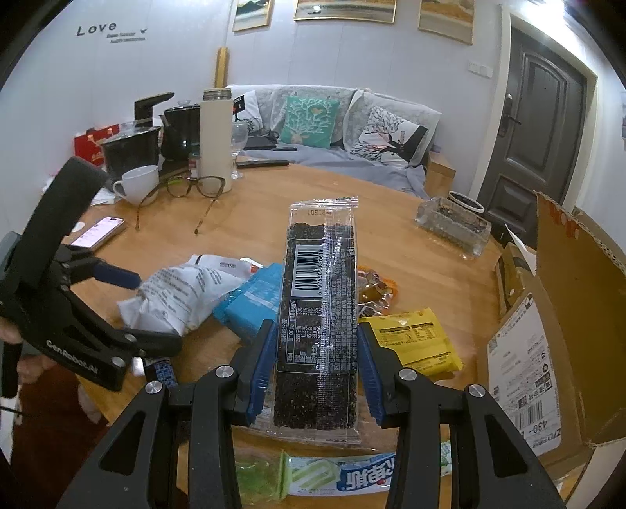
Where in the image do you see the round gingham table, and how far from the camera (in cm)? I can't spot any round gingham table.
The yellow pack — depth? In cm, please. Tell me briefly. It's 20 cm away.
At which pixel can you see a small blue wrapper, and how far away, in cm? (160, 372), 13 cm
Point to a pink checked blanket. I can't answer that: there isn't a pink checked blanket in the photo.
How much is the distance from the spot at pixel (355, 325) to the spot at pixel (157, 386)? In cm, please. Tell me briefly. It comes to 9 cm.
How far off is the spot at pixel (393, 107) from whoever took this picture? In cm, please. Tell me briefly. I'd estimate 126 cm.
